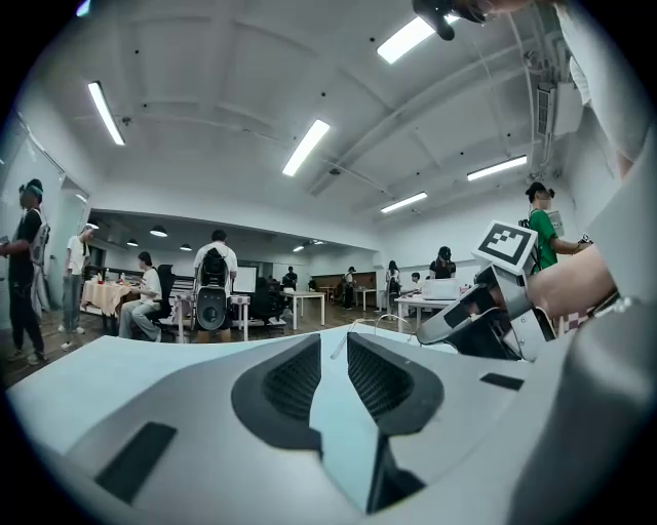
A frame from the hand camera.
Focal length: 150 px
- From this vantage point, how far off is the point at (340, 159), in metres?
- Somewhere near 2.809 m.
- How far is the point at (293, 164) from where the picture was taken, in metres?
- About 2.189 m.
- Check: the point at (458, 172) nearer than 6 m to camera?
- yes
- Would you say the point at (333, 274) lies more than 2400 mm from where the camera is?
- yes
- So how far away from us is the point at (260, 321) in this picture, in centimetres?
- Looks like 270.0 cm.
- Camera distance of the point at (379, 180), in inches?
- The depth is 138.7 in.
